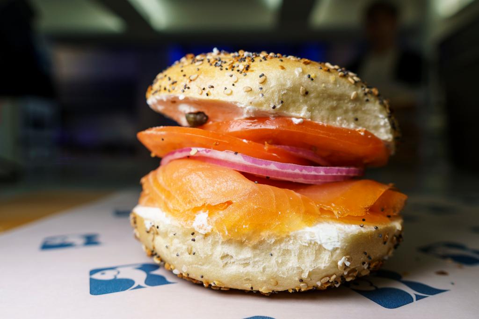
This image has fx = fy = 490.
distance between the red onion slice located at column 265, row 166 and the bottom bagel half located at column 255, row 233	2.9 centimeters
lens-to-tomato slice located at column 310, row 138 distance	20.2 centimeters
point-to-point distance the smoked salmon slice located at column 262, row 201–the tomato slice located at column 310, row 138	3.4 centimeters
